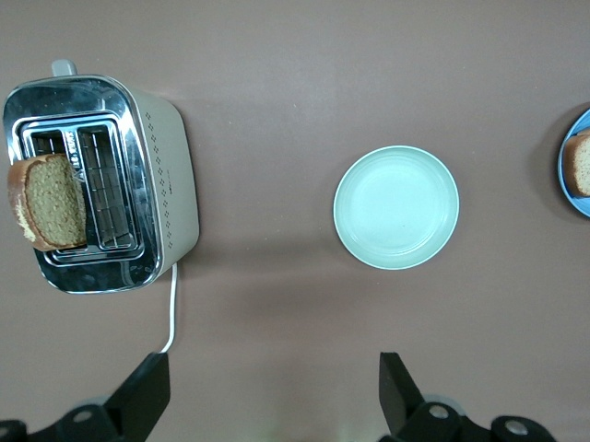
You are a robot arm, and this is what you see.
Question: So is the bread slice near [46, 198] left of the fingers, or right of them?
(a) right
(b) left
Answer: b

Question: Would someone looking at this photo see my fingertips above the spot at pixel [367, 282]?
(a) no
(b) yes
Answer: a

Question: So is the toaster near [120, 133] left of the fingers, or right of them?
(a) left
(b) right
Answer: a

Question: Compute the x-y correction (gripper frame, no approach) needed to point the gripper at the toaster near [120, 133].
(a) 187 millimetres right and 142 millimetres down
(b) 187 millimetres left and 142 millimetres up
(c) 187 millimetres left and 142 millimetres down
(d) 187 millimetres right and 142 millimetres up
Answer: b

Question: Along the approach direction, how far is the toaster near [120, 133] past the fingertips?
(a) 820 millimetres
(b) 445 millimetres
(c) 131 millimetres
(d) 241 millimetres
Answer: d

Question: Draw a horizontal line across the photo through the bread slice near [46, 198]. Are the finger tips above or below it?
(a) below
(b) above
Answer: a

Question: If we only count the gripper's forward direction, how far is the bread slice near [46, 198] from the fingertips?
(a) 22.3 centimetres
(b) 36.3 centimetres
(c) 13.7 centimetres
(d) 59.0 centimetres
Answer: a

